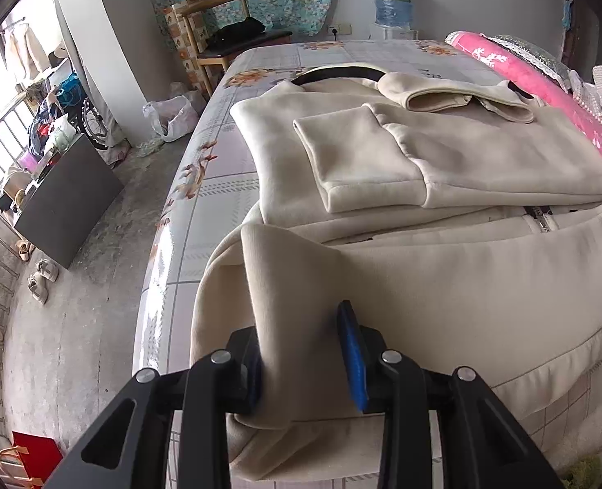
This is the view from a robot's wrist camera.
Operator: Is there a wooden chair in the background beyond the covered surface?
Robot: Yes, there is.
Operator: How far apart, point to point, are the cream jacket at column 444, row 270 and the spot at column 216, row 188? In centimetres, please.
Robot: 18.1 centimetres.
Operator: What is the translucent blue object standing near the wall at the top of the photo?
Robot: A large water bottle
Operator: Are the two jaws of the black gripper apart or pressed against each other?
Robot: Apart
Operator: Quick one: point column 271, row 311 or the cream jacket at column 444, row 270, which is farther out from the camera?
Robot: The cream jacket at column 444, row 270.
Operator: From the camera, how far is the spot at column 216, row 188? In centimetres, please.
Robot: 20.1 centimetres.
